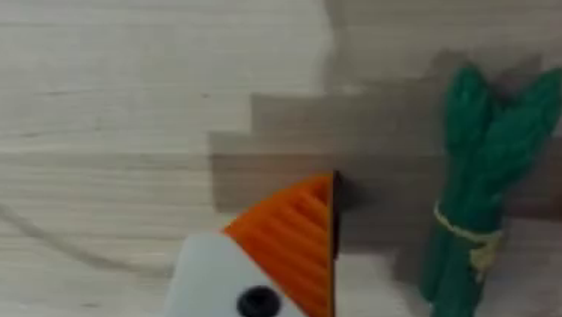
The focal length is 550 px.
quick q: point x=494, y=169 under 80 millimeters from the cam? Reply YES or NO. NO.
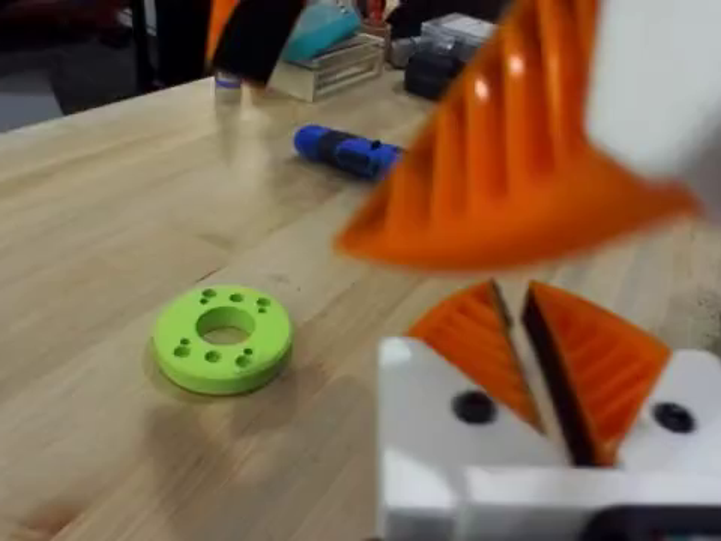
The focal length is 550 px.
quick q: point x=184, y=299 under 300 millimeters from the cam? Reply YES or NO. NO.
